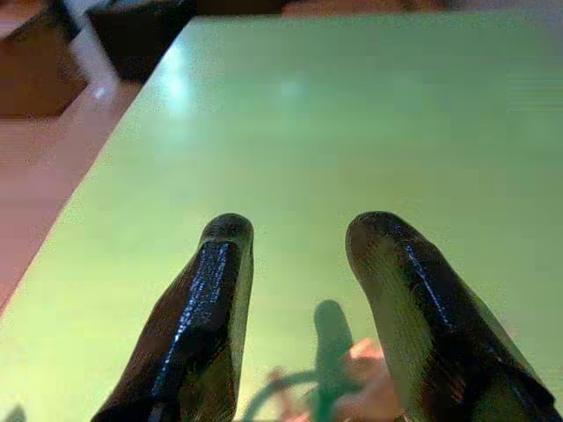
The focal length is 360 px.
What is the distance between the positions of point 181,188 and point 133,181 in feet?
0.152

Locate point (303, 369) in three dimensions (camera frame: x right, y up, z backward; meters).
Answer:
(0.011, -0.087, -0.191)

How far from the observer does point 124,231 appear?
264mm

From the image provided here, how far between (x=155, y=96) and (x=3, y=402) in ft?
0.992

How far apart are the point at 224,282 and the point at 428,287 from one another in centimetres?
3.8

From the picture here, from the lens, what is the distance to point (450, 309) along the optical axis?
61 millimetres

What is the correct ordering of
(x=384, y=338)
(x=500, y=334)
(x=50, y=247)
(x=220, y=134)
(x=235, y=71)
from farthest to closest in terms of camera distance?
1. (x=235, y=71)
2. (x=220, y=134)
3. (x=50, y=247)
4. (x=384, y=338)
5. (x=500, y=334)

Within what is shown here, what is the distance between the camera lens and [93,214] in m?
0.278

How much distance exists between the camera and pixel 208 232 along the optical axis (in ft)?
0.277

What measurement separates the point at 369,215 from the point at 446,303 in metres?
0.039

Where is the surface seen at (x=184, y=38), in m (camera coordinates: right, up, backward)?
(-0.136, 0.236, -0.486)

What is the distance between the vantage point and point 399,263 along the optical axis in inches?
2.92

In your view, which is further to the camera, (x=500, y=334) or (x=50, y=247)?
(x=50, y=247)

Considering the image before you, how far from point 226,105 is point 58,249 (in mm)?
205

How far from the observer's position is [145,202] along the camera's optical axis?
11.10 inches

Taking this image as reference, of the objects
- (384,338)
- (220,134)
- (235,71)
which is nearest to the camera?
(384,338)

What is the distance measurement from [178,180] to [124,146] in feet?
0.263

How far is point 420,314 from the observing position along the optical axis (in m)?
0.064

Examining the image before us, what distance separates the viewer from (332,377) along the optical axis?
0.187 metres

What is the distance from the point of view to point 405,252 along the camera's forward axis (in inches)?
2.95

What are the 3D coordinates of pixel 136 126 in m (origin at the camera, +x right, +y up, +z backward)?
(-0.146, 0.083, -0.353)

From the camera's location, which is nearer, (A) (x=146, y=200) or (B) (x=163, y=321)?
(B) (x=163, y=321)

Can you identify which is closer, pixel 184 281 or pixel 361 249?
pixel 184 281
